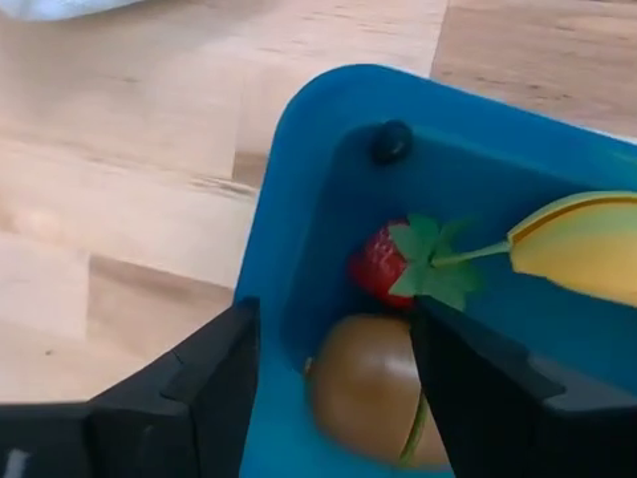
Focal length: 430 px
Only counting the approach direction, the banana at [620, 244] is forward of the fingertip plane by 1.7 centimetres.
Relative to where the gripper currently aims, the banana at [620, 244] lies 8.0 centimetres to the right and 1.1 centimetres up.
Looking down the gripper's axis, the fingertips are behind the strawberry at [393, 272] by 2.7 centimetres.
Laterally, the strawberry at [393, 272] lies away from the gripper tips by 1.8 centimetres to the right.
